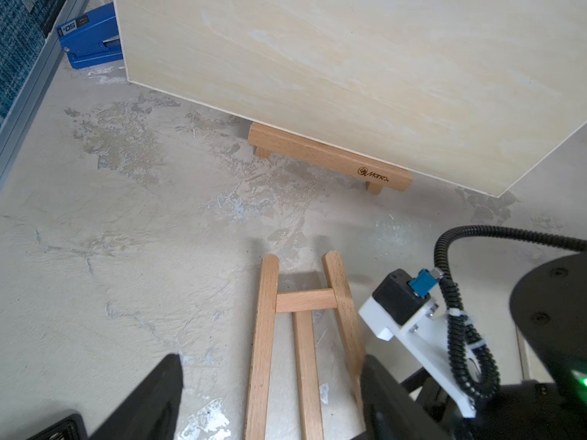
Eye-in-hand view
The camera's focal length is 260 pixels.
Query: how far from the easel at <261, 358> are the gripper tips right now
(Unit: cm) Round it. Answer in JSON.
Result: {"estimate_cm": 17}
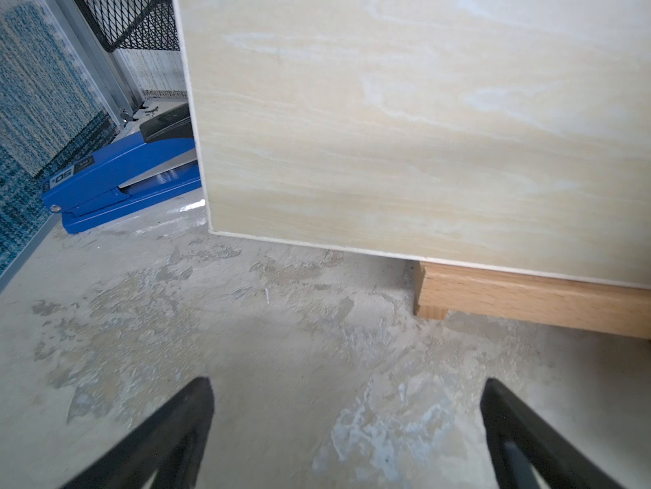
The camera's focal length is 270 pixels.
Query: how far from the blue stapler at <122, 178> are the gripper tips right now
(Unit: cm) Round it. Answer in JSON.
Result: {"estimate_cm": 25}
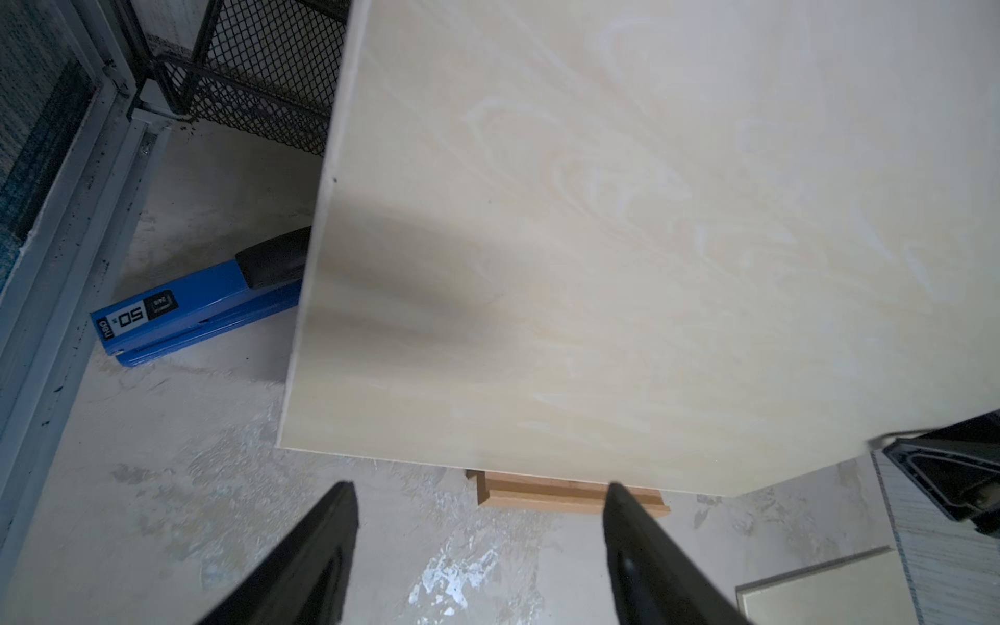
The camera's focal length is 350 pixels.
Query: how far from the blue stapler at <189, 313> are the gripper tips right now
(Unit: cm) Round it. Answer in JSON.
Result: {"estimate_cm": 22}
